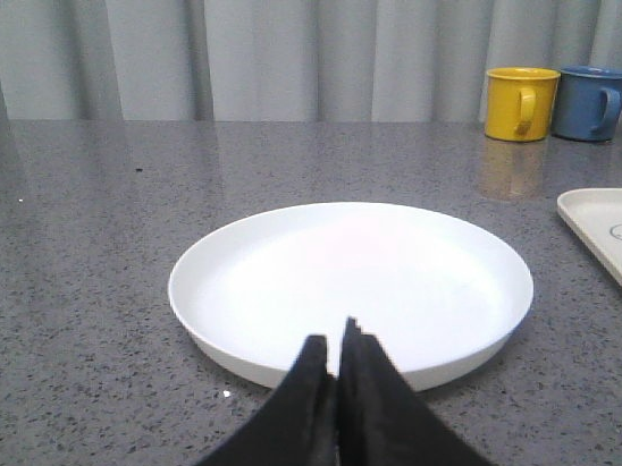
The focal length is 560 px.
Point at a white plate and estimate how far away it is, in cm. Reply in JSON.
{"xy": [429, 282], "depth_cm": 31.2}
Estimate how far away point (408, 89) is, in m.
0.691
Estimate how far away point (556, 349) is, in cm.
25.9
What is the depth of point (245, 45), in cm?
66.6
